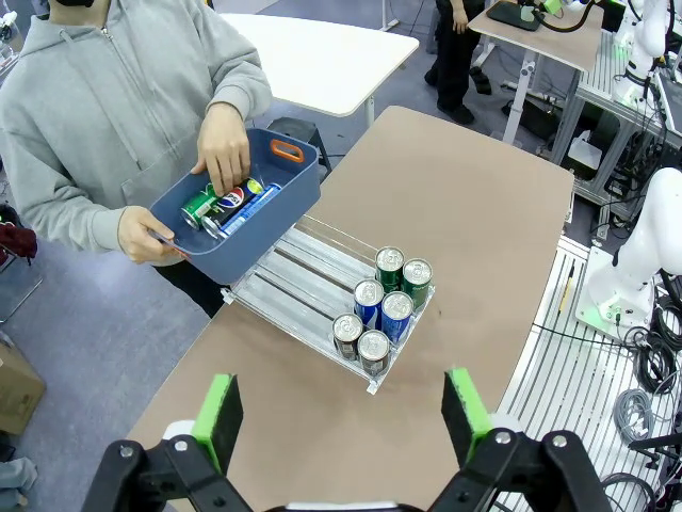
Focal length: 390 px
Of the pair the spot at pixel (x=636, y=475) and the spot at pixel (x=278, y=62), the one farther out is the spot at pixel (x=278, y=62).
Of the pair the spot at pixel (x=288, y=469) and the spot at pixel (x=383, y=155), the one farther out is the spot at pixel (x=383, y=155).
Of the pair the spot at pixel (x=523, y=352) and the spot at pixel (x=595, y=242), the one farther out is the spot at pixel (x=595, y=242).
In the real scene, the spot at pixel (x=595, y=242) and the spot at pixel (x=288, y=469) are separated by 76 inches, point to point.
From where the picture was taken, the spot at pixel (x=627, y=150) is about 71 inches away.
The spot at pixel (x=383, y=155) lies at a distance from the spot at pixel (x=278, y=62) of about 27 inches.
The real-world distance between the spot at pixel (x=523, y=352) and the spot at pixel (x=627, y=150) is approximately 72 inches.
